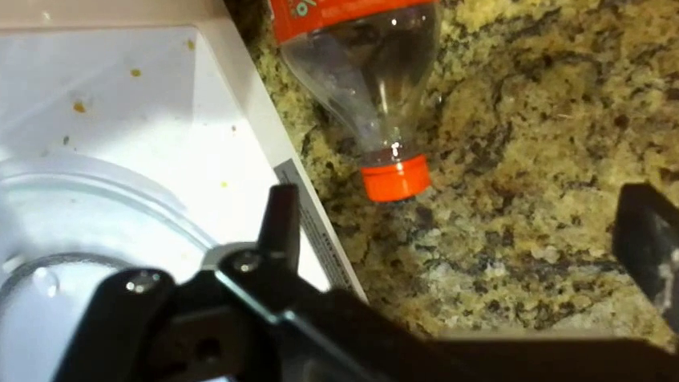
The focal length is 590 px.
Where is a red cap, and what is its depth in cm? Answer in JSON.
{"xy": [396, 180], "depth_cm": 25.5}
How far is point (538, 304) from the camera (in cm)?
29.7
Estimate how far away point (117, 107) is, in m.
0.281
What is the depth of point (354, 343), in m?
0.086
